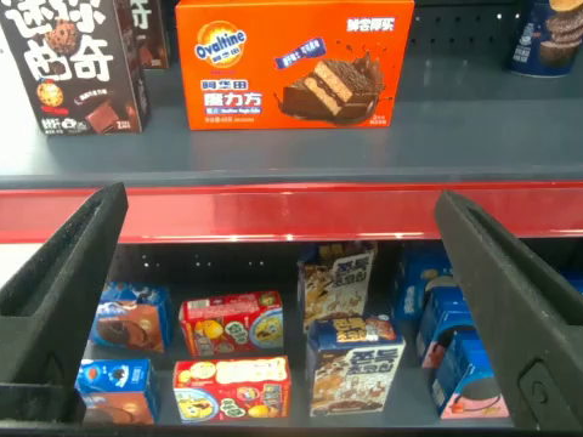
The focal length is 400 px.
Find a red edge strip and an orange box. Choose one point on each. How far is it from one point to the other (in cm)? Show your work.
Red edge strip: pixel (277, 211), depth ~ 28.1 cm
Orange box: pixel (293, 61), depth ~ 30.5 cm
Offset across the image ~ 11.6 cm
Depth offset = 30.5 - 28.1 = 2.4 cm
Total distance = sqrt(offset across the image**2 + depth offset**2) = sqrt(11.6**2 + 2.4**2) = 11.8 cm
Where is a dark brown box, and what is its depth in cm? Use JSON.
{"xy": [69, 35], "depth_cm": 29.1}
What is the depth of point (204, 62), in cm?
30.7
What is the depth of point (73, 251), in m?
0.095
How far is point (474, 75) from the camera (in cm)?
43.9
